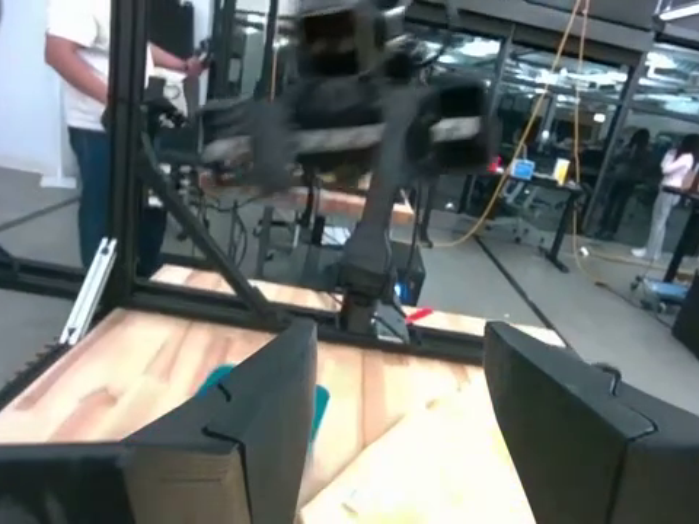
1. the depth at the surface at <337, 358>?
roughly 69.2cm
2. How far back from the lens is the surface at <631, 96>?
roughly 430.8cm
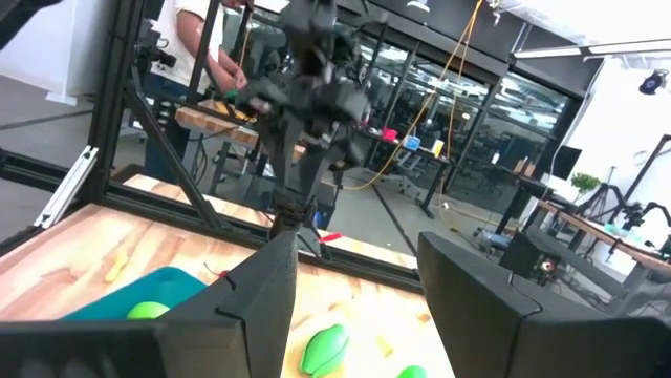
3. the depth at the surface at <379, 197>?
roughly 454.5cm
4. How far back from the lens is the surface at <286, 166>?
roughly 38.8cm
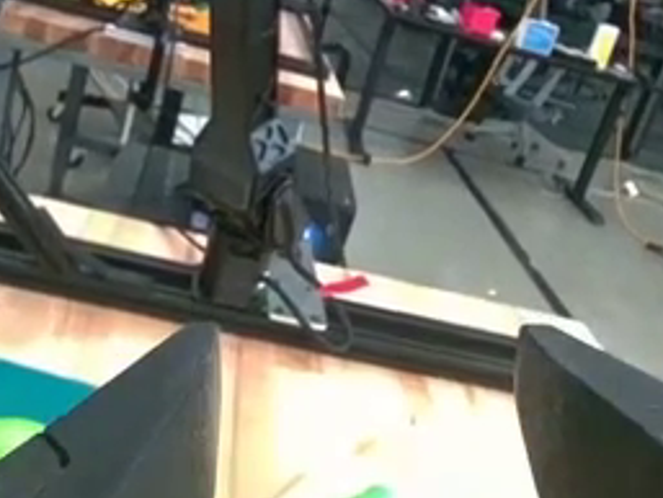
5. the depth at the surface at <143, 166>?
roughly 266.2cm
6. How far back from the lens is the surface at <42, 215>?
roughly 66.0cm
